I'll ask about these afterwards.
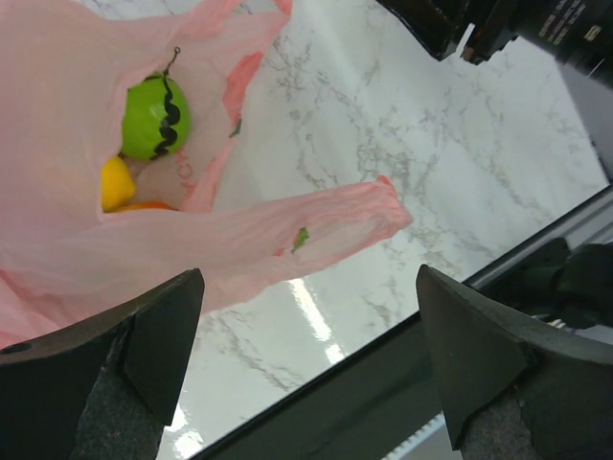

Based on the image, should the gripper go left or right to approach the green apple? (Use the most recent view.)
left
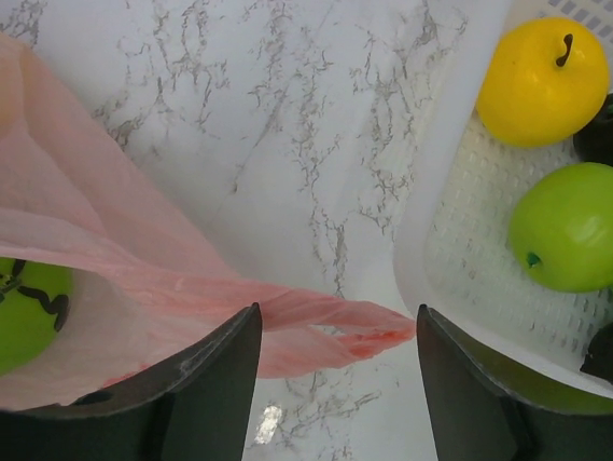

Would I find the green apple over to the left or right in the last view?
right
